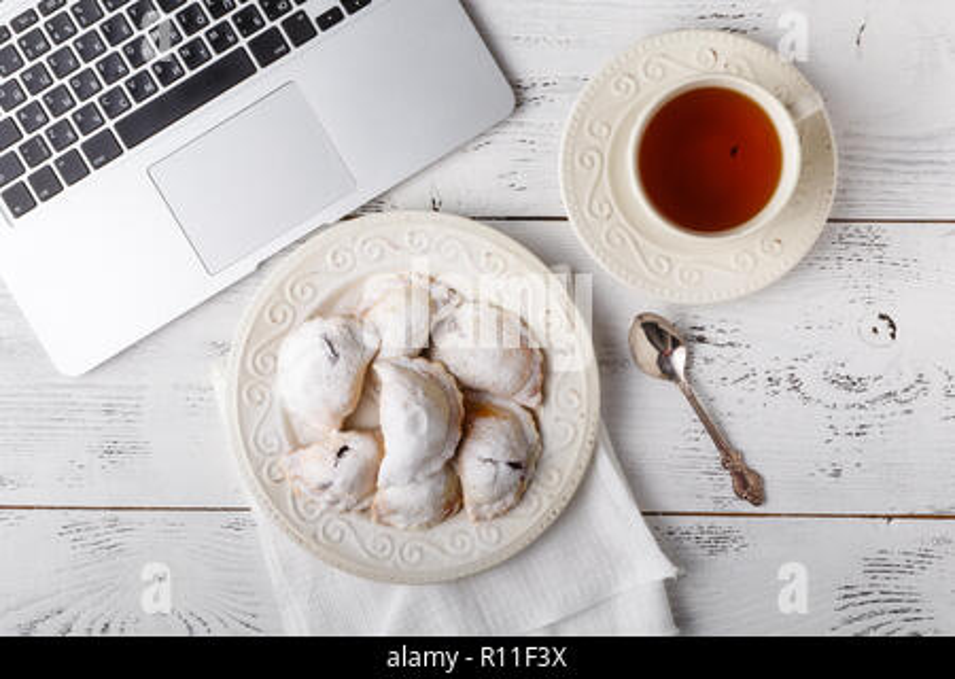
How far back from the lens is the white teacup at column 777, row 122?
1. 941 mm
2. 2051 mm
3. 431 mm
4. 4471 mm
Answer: 1.
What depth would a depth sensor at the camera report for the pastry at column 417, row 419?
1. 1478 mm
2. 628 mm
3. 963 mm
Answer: 3.
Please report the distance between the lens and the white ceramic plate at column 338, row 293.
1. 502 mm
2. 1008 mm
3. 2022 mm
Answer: 2.
